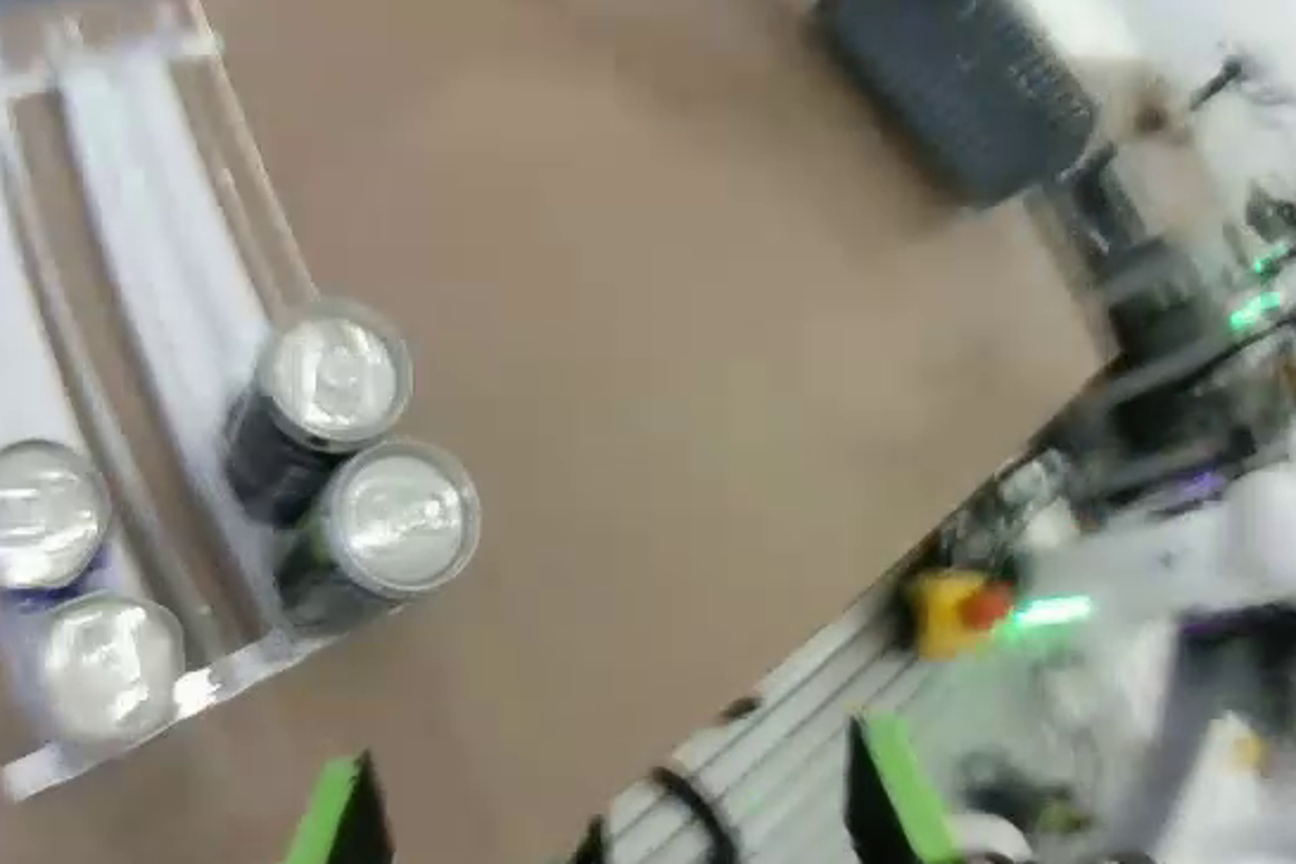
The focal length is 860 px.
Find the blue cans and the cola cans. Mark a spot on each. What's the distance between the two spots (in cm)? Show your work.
Blue cans: at (65, 587), depth ≈ 23.7 cm
Cola cans: at (364, 456), depth ≈ 29.0 cm
Gap in the image plane ≈ 9.9 cm
Depth gap = 29.0 - 23.7 = 5.3 cm
Distance = √(gap in the image plane² + depth gap²) = √(9.9² + 5.3²) = 11.2 cm
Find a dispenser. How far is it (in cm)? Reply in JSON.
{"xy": [124, 164], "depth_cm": 40.1}
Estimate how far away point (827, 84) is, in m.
0.780
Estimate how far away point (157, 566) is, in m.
0.372
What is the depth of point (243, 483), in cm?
36.5
